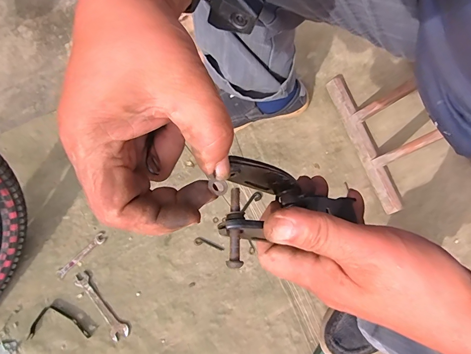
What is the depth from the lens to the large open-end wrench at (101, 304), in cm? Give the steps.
Opposite edges: (80, 272), (125, 337)
True span parallel to the image plane ≈ 15.3 cm
Span in pixels = √((125 − 80)² + (337 − 272)²) = 79 px
Focal length ≈ 320 px
Depth = focal length × true span ÷ span in pixels = 320 × 15.3 ÷ 79 = 62.0 cm
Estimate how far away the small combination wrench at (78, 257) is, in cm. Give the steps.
Opposite edges: (58, 277), (105, 233)
True span parallel to the image plane ≈ 13.1 cm
Span in pixels = √((105 − 58)² + (277 − 233)²) = 64 px
Depth = focal length × true span ÷ span in pixels = 320 × 13.1 ÷ 64 = 65.5 cm
